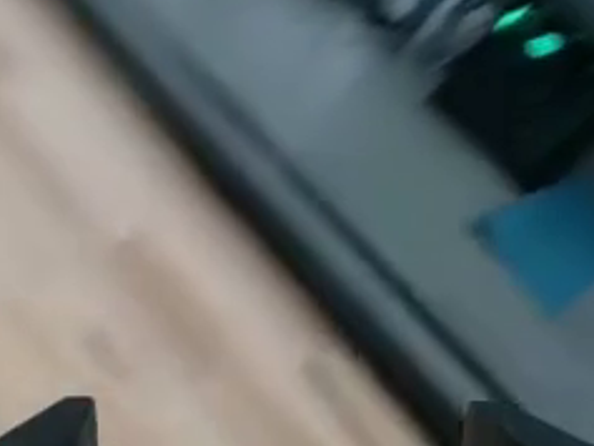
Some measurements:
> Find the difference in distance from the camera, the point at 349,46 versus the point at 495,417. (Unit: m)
2.89 meters
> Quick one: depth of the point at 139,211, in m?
0.49 meters
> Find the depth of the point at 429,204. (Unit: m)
2.52 meters
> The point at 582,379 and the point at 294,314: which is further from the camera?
the point at 582,379
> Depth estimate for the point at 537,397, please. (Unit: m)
2.06 meters
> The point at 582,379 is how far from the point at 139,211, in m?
1.98 meters
